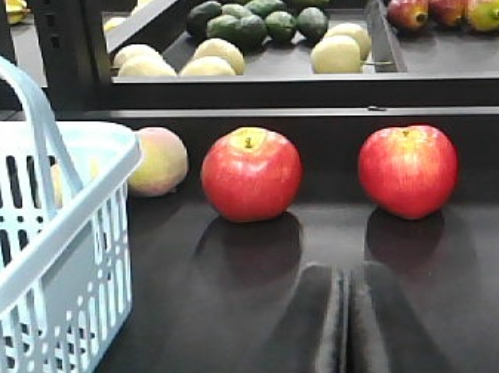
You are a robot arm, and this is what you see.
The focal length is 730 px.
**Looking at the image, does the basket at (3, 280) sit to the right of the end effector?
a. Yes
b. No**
b

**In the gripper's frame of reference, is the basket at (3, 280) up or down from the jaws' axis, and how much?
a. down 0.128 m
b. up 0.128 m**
a

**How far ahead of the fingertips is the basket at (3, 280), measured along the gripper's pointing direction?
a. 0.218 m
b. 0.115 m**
a

